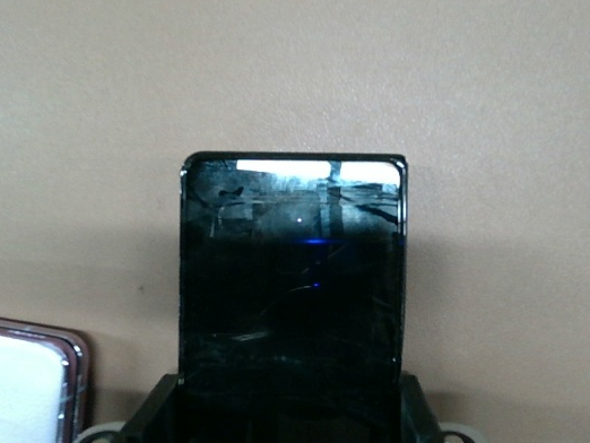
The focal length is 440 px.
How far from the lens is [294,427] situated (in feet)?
0.424

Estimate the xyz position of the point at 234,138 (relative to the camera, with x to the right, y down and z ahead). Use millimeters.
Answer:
(-20, -28, 150)

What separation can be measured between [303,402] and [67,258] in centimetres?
9.8

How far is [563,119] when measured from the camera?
0.452 ft

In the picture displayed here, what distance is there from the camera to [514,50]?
0.138m

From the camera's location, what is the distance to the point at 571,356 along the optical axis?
14.1 cm

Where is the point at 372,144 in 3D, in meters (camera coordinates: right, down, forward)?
(0.026, -0.026, 0.145)

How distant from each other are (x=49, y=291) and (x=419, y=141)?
0.463 ft

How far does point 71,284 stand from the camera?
0.526ft

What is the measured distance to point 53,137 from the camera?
0.158m

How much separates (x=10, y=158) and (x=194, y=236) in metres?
0.082

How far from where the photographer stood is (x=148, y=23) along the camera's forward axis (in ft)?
0.497

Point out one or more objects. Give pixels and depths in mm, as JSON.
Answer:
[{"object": "long black phone", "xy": [292, 312], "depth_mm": 129}, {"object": "pale phone", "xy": [8, 397], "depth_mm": 146}]

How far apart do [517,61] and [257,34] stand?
86 mm

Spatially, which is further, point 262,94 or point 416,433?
point 262,94

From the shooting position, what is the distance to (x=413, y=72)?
14.2 centimetres
